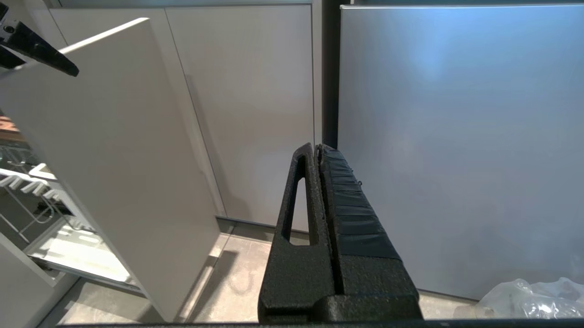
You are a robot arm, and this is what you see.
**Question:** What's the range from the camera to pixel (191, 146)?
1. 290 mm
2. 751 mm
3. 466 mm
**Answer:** 2

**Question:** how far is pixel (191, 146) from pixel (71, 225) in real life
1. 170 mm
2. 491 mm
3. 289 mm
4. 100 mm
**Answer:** 2

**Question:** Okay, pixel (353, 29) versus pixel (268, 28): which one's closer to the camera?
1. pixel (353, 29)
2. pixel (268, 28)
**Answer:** 1

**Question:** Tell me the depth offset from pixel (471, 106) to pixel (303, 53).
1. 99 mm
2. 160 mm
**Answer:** 1

